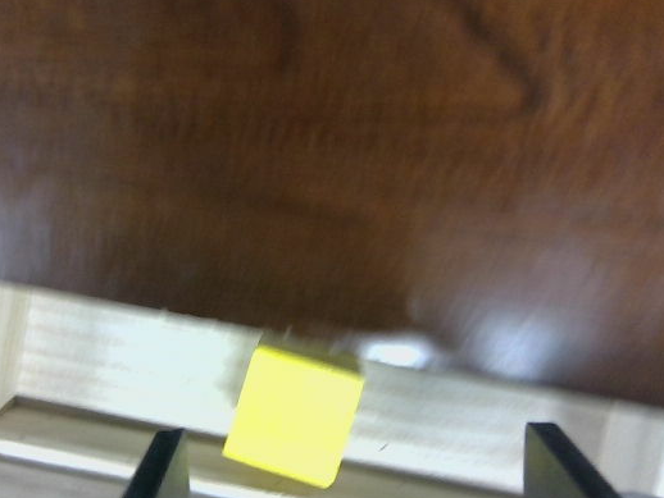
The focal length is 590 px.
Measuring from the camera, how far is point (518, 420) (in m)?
0.309

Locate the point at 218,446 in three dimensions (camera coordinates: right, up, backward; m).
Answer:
(-0.057, -0.099, -0.299)

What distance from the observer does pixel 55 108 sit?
8.29 inches

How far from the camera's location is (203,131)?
0.212 metres

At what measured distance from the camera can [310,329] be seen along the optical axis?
21.7 centimetres

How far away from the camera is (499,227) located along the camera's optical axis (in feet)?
0.709

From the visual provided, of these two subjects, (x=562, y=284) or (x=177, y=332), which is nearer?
(x=562, y=284)

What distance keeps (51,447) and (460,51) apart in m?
0.245

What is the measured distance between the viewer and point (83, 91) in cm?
21.0

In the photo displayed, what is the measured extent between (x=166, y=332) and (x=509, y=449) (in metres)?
0.185

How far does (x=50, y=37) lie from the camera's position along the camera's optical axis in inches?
8.22

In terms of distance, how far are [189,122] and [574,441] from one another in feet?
0.810

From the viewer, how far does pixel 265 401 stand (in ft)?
0.842

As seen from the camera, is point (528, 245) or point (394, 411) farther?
point (394, 411)

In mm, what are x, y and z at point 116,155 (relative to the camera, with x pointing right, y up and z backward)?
(-78, 34, -212)

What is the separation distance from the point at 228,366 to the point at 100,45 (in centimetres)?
16.7

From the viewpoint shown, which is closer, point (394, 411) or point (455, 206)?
point (455, 206)

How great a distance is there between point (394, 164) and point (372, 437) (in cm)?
15.9

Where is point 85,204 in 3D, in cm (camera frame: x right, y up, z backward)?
(-9.0, 1.6, -21.3)

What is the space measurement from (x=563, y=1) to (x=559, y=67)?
0.023 m

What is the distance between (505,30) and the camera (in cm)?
21.1
